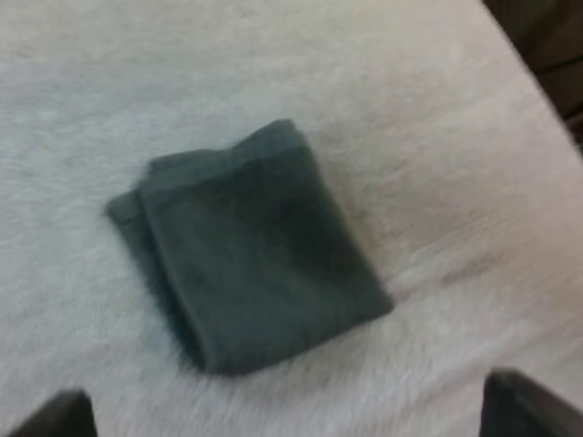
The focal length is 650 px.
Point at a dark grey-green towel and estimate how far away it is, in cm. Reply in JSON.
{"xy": [257, 273], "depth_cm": 42.2}
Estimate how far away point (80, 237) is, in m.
0.387
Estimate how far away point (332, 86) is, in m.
0.550
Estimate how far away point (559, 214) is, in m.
0.610
